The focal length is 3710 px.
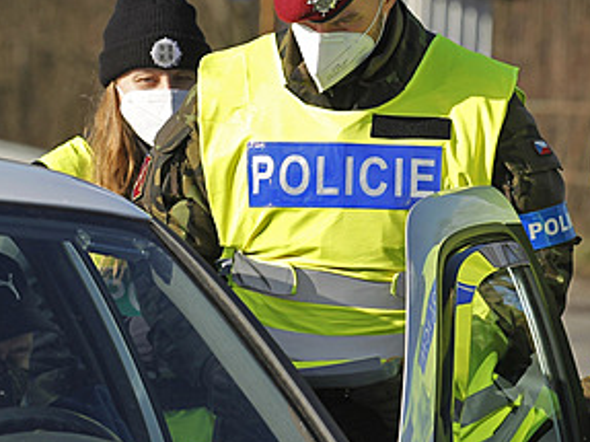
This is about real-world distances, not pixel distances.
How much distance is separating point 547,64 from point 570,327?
819 inches

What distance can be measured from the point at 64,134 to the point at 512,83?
2420 inches

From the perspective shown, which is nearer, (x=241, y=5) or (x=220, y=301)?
(x=220, y=301)

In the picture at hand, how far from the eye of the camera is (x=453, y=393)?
18.3 feet

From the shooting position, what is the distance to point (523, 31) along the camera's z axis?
48944 millimetres

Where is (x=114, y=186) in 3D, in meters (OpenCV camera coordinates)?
(-0.47, -0.09, 9.75)

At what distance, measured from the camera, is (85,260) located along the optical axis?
6.81 metres

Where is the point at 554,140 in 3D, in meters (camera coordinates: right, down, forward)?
(2.81, -0.87, 40.27)

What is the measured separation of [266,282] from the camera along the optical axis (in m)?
7.62

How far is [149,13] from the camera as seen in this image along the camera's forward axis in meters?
10.0

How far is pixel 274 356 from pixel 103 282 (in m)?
0.91

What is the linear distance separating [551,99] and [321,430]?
3878 centimetres

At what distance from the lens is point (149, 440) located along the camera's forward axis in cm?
618

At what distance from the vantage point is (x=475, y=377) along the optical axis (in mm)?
6035

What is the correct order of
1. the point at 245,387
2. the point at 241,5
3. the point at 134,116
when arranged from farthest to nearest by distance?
the point at 241,5 → the point at 134,116 → the point at 245,387

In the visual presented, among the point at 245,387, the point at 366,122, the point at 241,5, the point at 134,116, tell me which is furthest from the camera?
the point at 241,5

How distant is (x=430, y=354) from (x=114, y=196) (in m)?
1.40

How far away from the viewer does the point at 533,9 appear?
50.3 metres

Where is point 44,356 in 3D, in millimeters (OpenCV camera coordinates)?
(-432, 233, 6395)

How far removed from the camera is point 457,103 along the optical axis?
25.4ft

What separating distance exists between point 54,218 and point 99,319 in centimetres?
65

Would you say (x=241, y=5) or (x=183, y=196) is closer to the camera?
(x=183, y=196)

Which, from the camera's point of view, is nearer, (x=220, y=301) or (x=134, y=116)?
(x=220, y=301)
